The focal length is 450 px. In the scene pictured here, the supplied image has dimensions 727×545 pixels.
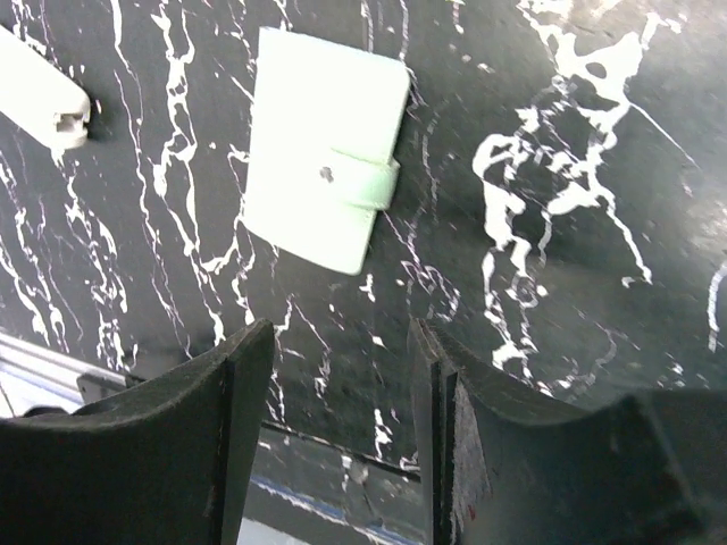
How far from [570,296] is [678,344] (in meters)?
0.048

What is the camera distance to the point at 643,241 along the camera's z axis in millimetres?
182

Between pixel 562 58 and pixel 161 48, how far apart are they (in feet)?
0.701

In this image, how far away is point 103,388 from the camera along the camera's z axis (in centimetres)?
44.1

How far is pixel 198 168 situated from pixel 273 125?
0.079 meters

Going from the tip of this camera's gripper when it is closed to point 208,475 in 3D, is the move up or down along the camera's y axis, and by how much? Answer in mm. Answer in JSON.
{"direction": "down", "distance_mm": 20}

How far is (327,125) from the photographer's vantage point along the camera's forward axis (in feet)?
0.683

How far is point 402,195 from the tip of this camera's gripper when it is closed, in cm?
9.6

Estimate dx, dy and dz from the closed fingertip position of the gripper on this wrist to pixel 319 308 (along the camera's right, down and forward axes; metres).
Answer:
(-0.019, 0.003, 0.125)

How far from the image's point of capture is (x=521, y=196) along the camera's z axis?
197 mm

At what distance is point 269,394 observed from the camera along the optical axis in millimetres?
330

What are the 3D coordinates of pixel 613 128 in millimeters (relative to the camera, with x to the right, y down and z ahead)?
(97, -57, 172)

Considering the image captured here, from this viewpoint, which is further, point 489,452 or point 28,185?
point 28,185

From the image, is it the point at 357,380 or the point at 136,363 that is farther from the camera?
the point at 136,363

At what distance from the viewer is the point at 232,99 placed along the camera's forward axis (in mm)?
244

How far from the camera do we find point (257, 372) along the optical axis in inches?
4.85

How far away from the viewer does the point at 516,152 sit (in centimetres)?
19.1

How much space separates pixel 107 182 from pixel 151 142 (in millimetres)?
63

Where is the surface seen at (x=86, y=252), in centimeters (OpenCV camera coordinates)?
(-22.9, -2.0, 36.6)

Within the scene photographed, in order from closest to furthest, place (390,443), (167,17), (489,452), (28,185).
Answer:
1. (489,452)
2. (167,17)
3. (390,443)
4. (28,185)

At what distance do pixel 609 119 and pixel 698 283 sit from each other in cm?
7.6

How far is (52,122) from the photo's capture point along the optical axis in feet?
0.916

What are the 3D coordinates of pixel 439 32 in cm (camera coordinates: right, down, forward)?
(3.1, -10.2, 18.6)

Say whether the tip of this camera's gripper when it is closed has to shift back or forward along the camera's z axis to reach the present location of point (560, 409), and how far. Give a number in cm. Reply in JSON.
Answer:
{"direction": "back", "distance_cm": 7.7}

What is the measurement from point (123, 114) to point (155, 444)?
0.948ft

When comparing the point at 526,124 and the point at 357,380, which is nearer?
the point at 526,124

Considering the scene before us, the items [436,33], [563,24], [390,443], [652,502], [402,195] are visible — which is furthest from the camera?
[390,443]
